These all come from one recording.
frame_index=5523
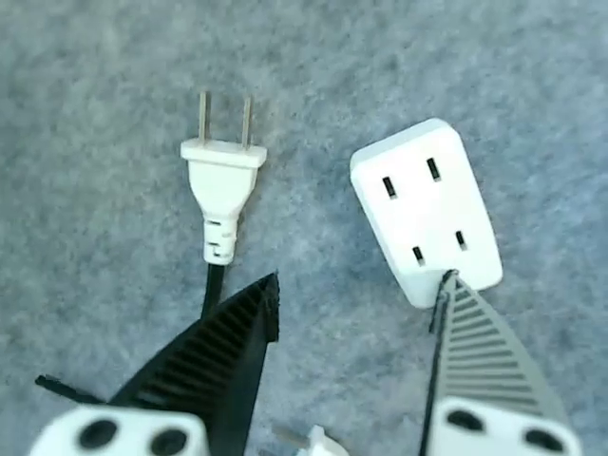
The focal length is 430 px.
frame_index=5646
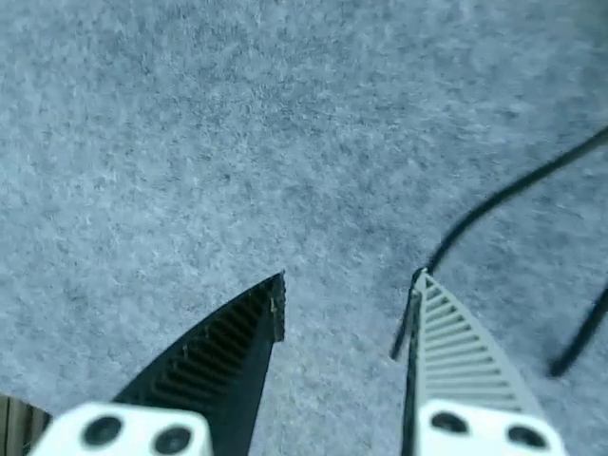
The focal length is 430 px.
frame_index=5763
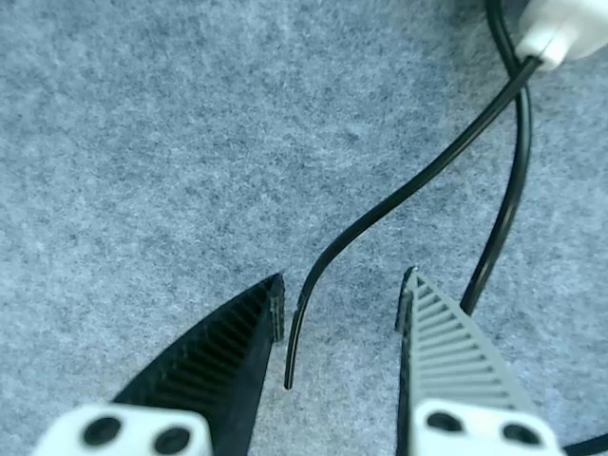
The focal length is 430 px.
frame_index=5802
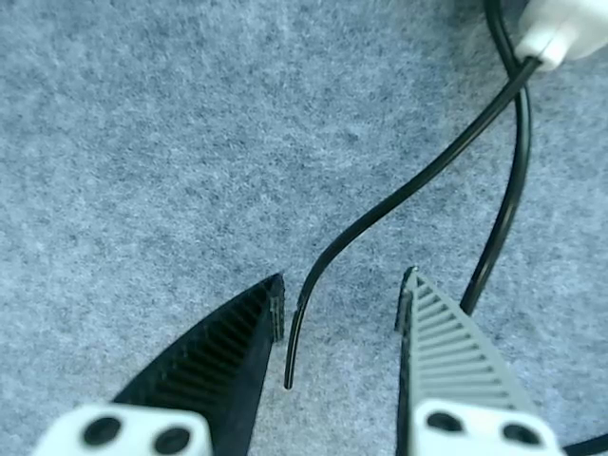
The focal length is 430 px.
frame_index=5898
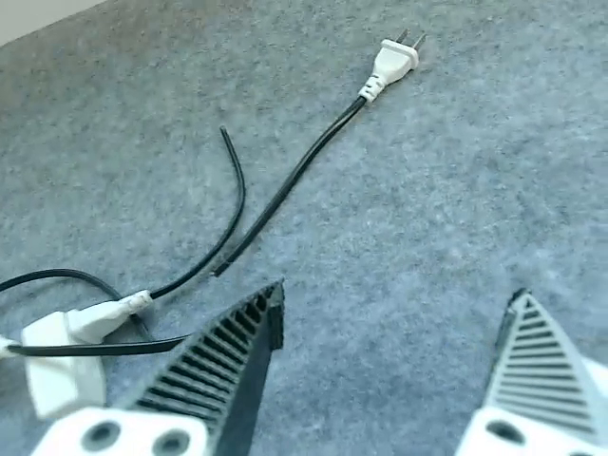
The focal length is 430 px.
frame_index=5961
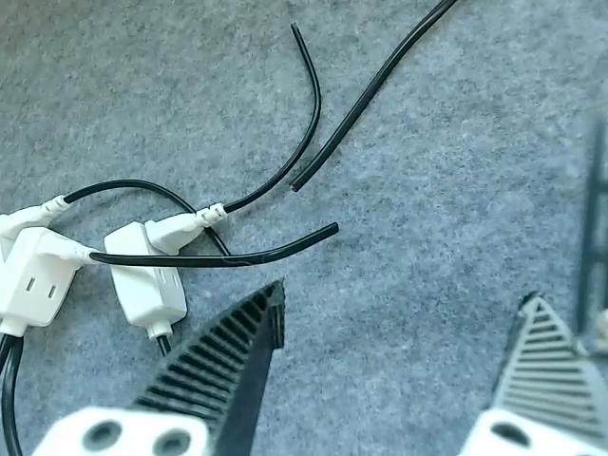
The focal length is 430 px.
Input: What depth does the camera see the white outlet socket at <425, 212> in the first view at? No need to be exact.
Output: 13 cm from the camera.
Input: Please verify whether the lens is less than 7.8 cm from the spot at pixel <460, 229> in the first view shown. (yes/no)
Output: No
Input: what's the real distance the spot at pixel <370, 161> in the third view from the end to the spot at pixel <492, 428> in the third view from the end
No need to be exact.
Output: The distance is about 8 cm.
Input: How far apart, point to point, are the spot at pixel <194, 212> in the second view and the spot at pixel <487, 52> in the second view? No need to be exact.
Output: My estimate is 13 cm.
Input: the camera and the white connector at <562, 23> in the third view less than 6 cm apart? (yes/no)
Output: No
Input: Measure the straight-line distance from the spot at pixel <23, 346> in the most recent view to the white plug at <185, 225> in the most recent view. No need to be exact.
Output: approx 11 cm
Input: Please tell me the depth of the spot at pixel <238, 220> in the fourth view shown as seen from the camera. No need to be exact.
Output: It's about 15 cm away.
